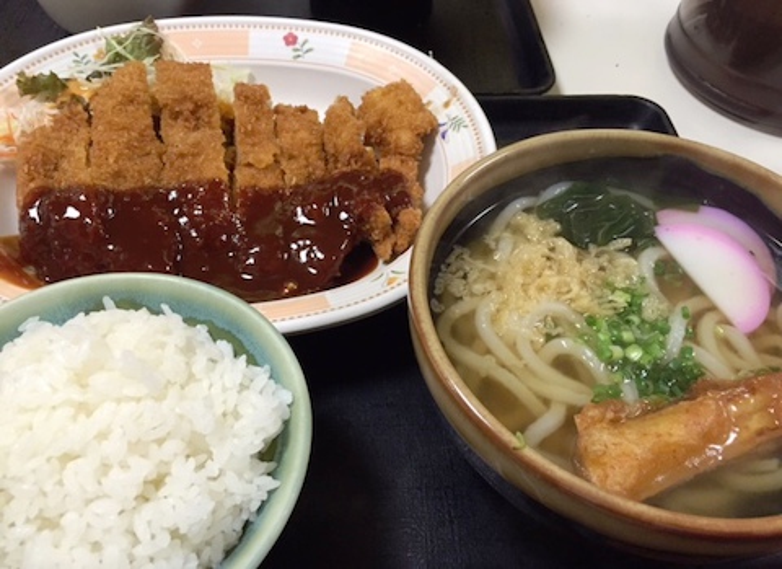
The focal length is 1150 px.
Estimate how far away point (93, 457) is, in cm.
37.6
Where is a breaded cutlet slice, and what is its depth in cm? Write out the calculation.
Position in the image: (398, 129)
Edge pixels: (385, 85), (419, 206)
Size in the image = √((419 - 385)² + (206 - 85)²) = 126 px
Actual size ≈ 5.8 cm
Distance from the camera = focal length · actual size / size in the image = 1150 · 5.8 / 126 = 52.9 cm
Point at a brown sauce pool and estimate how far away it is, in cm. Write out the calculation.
Position in the image: (206, 233)
Edge pixels: (0, 243), (408, 204)
Size in the image = √((408 - 0)² + (243 - 204)²) = 410 px
Actual size ≈ 17.7 cm
Distance from the camera = focal length · actual size / size in the image = 1150 · 17.7 / 410 = 49.6 cm
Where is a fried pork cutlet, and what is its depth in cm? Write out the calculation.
Position in the image: (220, 185)
Edge pixels: (18, 188), (416, 178)
Size in the image = √((416 - 18)² + (188 - 178)²) = 398 px
Actual size ≈ 17.6 cm
Distance from the camera = focal length · actual size / size in the image = 1150 · 17.6 / 398 = 50.9 cm
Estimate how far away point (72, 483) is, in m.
0.373
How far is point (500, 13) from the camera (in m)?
0.633
